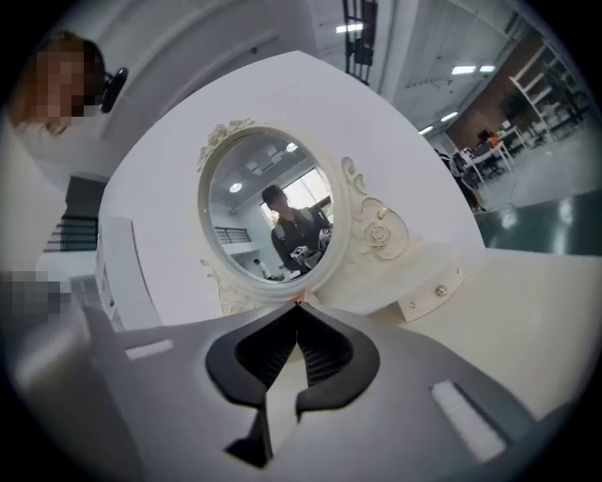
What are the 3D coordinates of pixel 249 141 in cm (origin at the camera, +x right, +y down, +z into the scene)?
(-18.9, -35.9, 46.3)

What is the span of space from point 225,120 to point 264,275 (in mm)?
638

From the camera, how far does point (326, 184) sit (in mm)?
375

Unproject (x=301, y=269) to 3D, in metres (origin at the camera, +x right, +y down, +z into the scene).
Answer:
(0.005, 0.098, 0.411)

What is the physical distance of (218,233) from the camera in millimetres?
492

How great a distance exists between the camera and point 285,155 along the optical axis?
0.431 m

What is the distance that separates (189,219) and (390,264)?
719 mm

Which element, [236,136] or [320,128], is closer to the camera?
[320,128]

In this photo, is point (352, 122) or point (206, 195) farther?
point (206, 195)

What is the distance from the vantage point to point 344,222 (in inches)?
13.93

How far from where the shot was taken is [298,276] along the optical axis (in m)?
0.411

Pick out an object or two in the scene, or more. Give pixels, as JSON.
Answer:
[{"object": "oval mirror", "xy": [273, 212]}]

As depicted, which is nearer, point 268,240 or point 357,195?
point 357,195

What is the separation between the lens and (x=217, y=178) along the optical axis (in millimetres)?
497

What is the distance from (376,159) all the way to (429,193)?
192 millimetres

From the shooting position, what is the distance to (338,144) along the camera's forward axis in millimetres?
370

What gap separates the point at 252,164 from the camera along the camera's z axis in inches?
18.32

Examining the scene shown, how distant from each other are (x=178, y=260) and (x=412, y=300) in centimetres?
83.3
